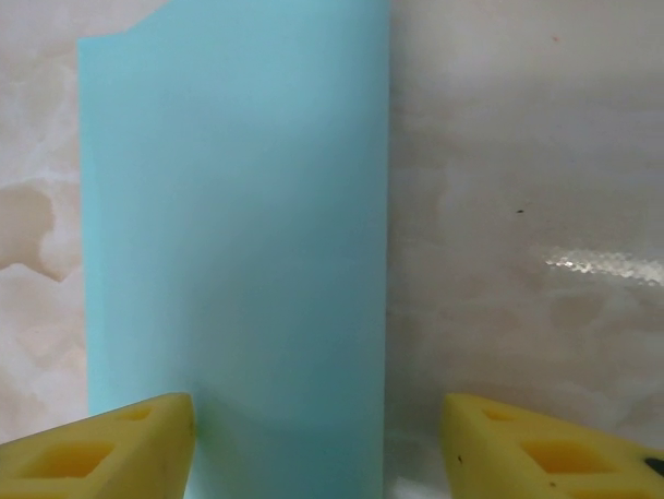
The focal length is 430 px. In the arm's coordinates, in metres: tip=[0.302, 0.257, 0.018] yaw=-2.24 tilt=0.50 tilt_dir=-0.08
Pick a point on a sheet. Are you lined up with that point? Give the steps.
Sheet: at (233, 236)
Where the gripper would land: (320, 410)
Gap right in the image: about -0.020 m
Gap up in the image: about 0.039 m
Image right, in the arm's axes = (cos(yaw), sin(yaw)) = (cos(-2.24), sin(-2.24)) = (-0.620, -0.784)
Image up, in the arm's axes = (-sin(yaw), cos(yaw)) = (0.784, -0.620)
Move = gap right * image right + gap up * image up = -0.020 * (-0.620, -0.784) + 0.039 * (0.784, -0.620) = (0.043, -0.009) m
New position = tip + move = (0.302, 0.257) + (0.043, -0.009) = (0.345, 0.248) m
Distance to move = sqrt(0.043^2 + (-0.009)^2) = 0.044 m
Lined up (within 0.02 m)? 0.044 >= 0.02, so no
